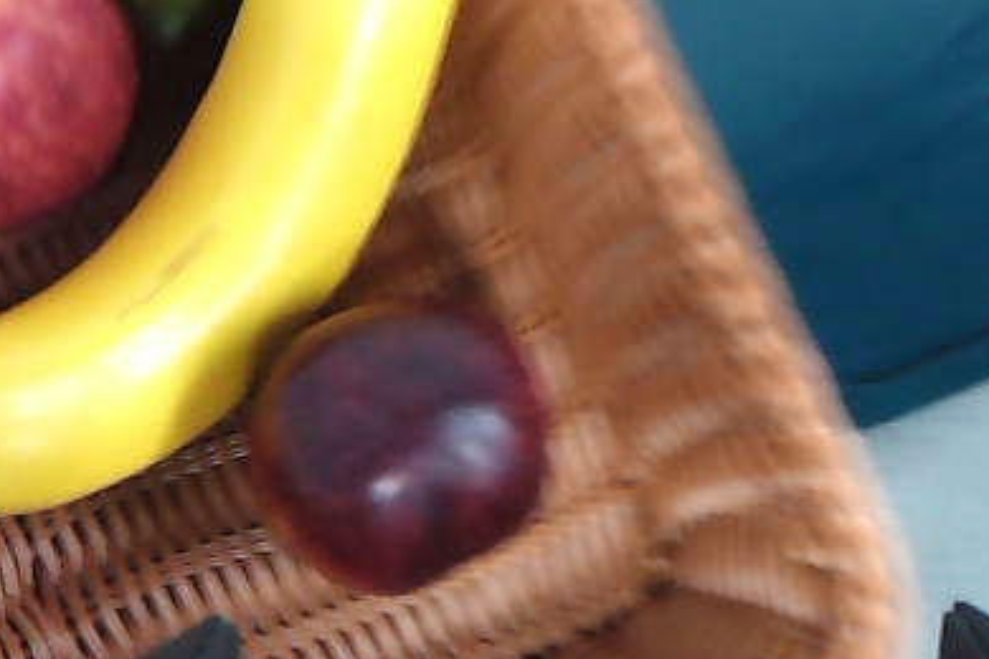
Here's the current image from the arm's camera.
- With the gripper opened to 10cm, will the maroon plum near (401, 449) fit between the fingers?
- Yes
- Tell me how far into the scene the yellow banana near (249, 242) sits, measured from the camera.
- The depth is 23.6cm.
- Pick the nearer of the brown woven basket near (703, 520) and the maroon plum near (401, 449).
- The closer one is the maroon plum.
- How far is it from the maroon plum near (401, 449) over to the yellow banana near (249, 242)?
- Somewhere around 5.8cm.
